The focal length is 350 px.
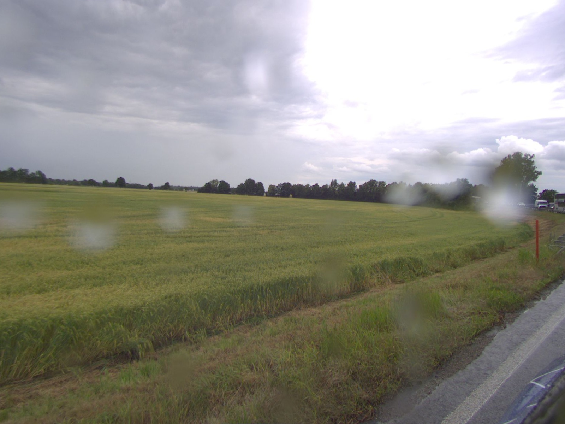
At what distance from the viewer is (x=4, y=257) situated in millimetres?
9749

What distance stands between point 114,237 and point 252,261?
318 inches

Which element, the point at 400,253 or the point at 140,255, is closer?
the point at 140,255

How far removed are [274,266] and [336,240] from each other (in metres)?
8.46

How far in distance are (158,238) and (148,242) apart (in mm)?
1450

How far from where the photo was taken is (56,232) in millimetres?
15705

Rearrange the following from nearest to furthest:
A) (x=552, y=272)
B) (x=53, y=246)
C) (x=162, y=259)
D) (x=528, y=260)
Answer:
(x=552, y=272)
(x=528, y=260)
(x=162, y=259)
(x=53, y=246)

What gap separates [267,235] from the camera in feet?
65.3

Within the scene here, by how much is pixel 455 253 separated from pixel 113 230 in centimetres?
1668

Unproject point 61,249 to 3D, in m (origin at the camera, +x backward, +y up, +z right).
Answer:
(-11.69, -1.25, -7.65)

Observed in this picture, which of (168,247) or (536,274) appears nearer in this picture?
(536,274)

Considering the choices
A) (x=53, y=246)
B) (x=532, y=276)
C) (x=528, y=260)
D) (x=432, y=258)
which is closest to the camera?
(x=532, y=276)

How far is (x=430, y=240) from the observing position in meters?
21.1

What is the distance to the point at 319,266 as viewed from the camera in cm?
1062

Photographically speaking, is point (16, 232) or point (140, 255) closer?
point (140, 255)

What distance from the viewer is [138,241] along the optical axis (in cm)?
1419

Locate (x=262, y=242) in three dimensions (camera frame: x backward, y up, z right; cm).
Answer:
(-1605, -135, -92)

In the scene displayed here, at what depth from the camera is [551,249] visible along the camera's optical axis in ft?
36.8

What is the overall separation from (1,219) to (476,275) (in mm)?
26158

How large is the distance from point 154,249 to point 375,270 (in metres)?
7.58

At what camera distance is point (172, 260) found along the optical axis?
1073 centimetres

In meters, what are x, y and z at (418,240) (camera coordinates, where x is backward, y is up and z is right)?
(-20.51, -1.56, 7.68)

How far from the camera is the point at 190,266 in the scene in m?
9.91
